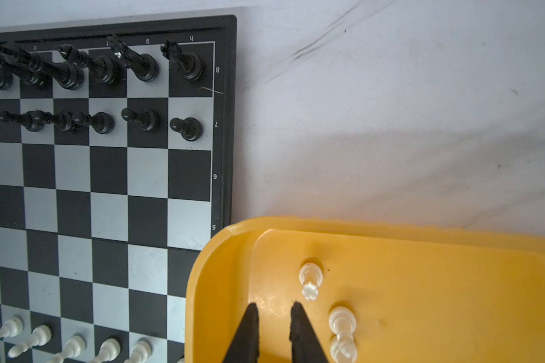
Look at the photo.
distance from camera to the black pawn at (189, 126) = 153 mm
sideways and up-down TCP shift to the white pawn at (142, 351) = left by 103 mm / down by 103 mm
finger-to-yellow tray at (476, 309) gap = 156 mm
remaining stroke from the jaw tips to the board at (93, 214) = 97 mm
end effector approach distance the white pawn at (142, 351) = 44 mm
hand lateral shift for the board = left by 147 mm
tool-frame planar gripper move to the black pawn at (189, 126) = left by 55 mm / up by 54 mm
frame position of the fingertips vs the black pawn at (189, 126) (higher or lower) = lower
